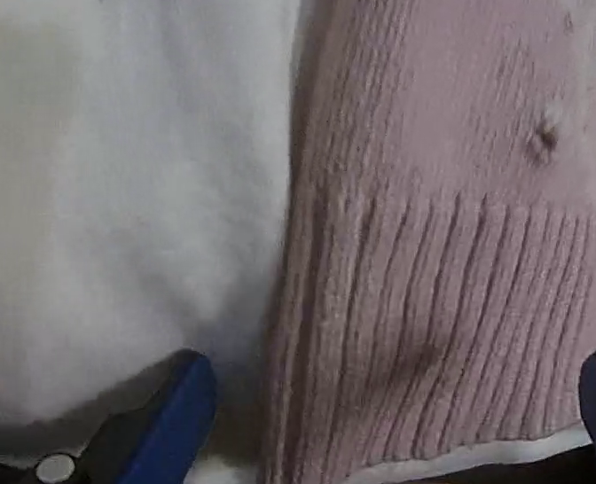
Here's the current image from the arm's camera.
[INFO] pixel column 413, row 423 camera depth (cm): 11.0
[INFO] foreground pick, pixel column 353, row 307 vs pixel column 13, row 60: pixel column 13, row 60
[INFO] distance to pixel column 510, row 274 minus distance to pixel column 239, row 74 (cm): 4.1
